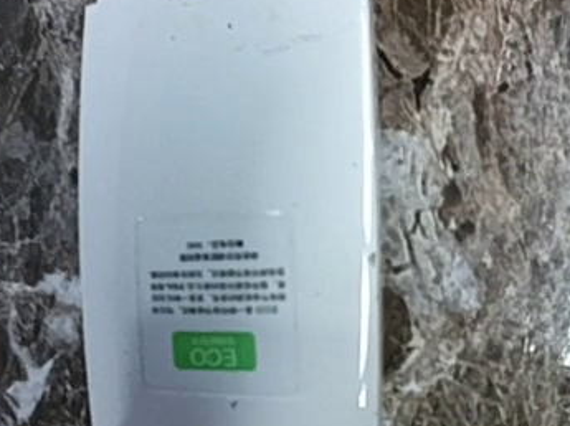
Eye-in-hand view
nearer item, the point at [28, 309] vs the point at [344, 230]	the point at [344, 230]
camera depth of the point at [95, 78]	10.0 centimeters
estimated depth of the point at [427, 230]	10.3 centimeters
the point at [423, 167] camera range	10.3 centimeters
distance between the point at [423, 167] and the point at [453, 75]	1.9 centimeters
